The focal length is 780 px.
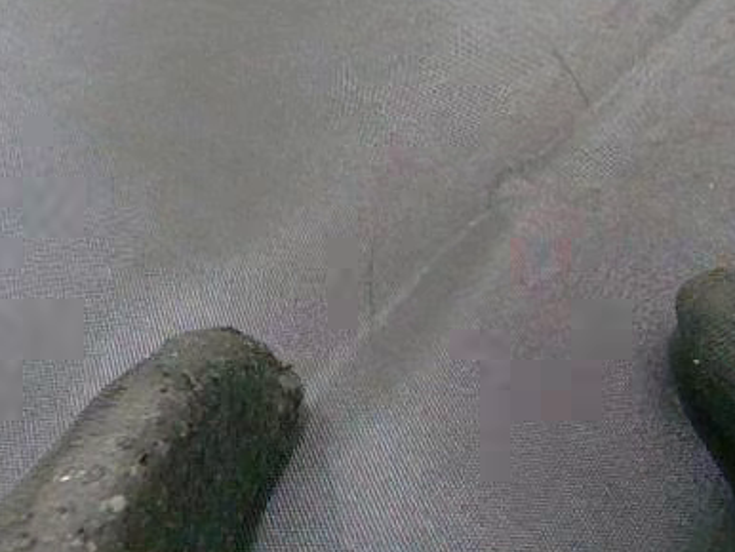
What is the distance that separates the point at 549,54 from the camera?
0.17m

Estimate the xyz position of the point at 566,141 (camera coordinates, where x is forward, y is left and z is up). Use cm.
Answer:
(14.8, -3.9, 2.6)

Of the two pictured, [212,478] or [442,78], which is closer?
[212,478]

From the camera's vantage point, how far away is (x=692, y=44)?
0.17m

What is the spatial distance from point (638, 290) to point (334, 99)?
0.07 meters

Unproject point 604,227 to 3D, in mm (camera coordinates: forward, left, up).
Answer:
(133, -42, 9)

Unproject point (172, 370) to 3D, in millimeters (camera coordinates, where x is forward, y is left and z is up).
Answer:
(82, 20, -10)

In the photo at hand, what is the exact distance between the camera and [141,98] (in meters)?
0.16

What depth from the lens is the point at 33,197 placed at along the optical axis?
0.14 metres

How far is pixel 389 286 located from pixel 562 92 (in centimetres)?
6.3

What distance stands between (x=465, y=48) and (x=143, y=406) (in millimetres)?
120

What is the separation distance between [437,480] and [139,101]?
0.10 meters

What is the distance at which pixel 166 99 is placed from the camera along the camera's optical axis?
157 mm

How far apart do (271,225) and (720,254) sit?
7.8 centimetres

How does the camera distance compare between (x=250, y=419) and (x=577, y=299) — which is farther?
(x=577, y=299)

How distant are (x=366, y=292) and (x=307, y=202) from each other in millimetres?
23

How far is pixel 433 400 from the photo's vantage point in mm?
112

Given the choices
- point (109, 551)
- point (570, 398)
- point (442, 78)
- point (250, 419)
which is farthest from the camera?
point (442, 78)

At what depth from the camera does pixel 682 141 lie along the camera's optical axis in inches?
5.82

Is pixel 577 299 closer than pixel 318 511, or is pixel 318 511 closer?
pixel 318 511

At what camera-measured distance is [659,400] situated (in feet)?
0.36

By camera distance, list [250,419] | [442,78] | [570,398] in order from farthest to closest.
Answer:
[442,78] > [570,398] > [250,419]

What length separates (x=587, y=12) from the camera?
177 mm
